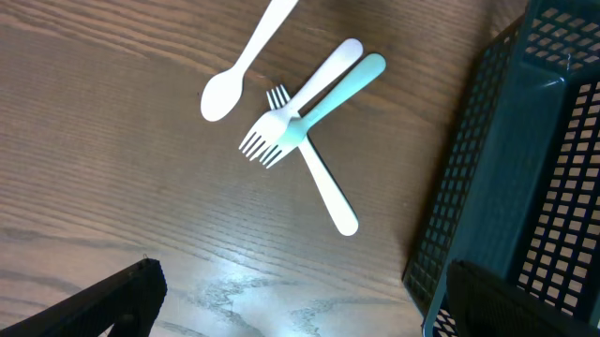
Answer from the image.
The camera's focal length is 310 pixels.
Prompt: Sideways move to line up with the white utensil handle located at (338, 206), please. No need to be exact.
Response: 4 cm right, approximately.

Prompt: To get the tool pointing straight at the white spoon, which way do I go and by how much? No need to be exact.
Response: Shift 8 cm left and 1 cm up.

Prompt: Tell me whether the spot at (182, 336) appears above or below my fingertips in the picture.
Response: The spot at (182, 336) appears below the fingertips in the picture.

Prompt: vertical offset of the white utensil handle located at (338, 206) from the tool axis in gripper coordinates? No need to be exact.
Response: It's 10 cm down.

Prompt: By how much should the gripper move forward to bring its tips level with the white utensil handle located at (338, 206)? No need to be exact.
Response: 19 cm ahead.

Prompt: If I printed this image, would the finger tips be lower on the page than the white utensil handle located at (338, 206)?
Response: Yes.

